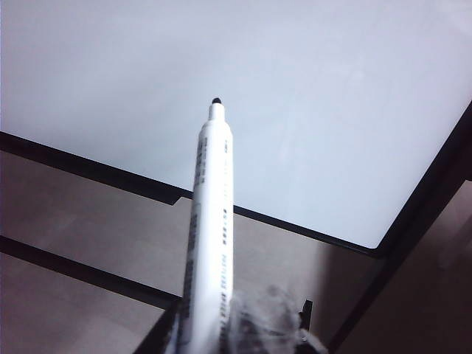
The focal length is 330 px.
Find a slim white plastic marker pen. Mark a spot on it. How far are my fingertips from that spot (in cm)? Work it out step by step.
Where the fingertips would meet: pixel (208, 306), depth ≈ 9.6 cm
Slim white plastic marker pen: pixel (209, 269), depth ≈ 9.7 cm
Ahead = object depth - fingertip depth = 9.7 - 9.6 = 0.1 cm
Right of the fingertips ≈ 0.0 cm
Down from the fingertips ≈ -1.0 cm
Total distance = sqrt(ahead^2 + right^2 + down^2) = sqrt(0.1^2 + 0.0^2 + (-1.0)^2) = 1.0 cm
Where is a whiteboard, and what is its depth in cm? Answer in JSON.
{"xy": [344, 95], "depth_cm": 37.6}
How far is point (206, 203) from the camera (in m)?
0.11
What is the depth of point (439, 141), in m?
0.38
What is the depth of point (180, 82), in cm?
42.7
